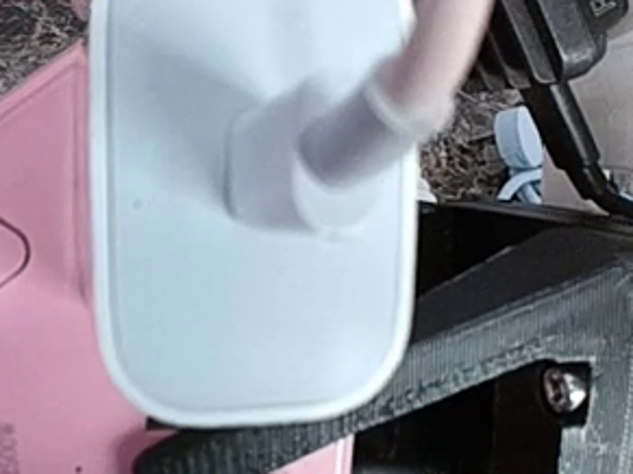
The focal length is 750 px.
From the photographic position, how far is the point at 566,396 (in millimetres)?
104

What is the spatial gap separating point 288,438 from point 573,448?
4.3 centimetres

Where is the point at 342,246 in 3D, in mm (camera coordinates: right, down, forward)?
(2, 1, 64)

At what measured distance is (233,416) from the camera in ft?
0.205

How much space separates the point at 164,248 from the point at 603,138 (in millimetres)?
111

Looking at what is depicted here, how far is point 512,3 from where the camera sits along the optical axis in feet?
0.383

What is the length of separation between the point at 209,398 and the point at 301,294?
12 mm

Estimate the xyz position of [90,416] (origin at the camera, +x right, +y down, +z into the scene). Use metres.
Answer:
(-0.032, 0.026, 0.102)

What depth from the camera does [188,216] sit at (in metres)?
0.061

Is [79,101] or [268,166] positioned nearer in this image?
[268,166]

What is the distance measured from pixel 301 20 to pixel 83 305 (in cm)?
5.9

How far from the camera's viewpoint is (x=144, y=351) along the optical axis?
0.198 ft

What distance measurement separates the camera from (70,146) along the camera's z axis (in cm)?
10.5

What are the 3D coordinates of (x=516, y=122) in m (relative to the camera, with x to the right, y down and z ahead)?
(0.118, -0.068, 0.428)

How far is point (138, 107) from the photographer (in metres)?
0.060

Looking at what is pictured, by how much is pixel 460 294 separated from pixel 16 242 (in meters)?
0.064

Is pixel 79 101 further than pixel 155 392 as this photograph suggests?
Yes

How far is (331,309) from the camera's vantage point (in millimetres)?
64

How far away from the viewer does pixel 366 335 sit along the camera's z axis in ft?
0.211

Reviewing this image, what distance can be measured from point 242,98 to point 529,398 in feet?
0.231
